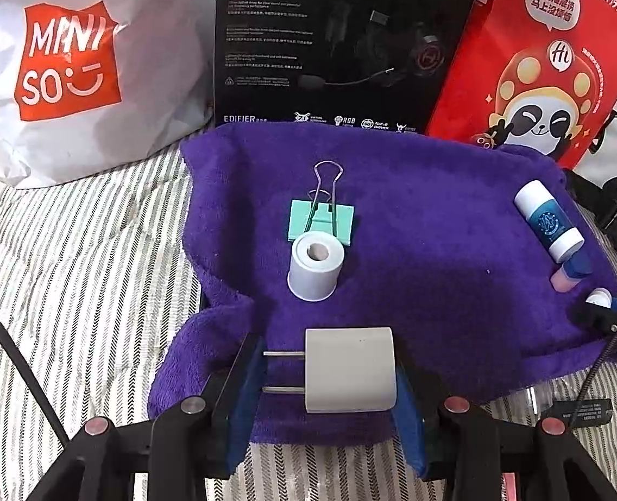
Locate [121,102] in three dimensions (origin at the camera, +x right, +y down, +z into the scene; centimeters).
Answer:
(-13.2, -10.3, 19.1)

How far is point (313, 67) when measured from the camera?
0.824 feet

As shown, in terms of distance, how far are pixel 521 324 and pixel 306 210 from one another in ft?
0.571

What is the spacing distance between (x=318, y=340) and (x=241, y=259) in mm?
106

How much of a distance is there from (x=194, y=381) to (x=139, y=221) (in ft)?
0.479

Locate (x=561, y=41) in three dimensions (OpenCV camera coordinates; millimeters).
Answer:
(238, -203, 201)

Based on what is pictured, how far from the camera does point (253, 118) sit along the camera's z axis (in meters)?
0.285

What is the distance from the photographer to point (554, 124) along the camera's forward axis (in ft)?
0.895

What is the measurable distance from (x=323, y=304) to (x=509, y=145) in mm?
262

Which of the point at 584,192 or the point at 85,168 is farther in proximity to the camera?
the point at 584,192

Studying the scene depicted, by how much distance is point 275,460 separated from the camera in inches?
5.62

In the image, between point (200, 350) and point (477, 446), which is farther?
point (200, 350)

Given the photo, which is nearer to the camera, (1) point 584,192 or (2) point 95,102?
(2) point 95,102

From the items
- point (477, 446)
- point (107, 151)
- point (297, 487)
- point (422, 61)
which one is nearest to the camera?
point (477, 446)

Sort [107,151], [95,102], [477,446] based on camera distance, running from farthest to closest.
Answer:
[107,151], [95,102], [477,446]

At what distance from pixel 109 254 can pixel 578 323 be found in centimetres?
36.6

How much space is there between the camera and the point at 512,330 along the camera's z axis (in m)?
0.197

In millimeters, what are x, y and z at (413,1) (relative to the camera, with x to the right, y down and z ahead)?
(82, -201, 203)

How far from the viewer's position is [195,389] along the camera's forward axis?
4.91 inches

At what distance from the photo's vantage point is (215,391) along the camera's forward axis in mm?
85

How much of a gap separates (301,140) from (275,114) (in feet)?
0.185

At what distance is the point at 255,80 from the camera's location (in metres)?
0.255

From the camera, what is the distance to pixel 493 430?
0.062 metres
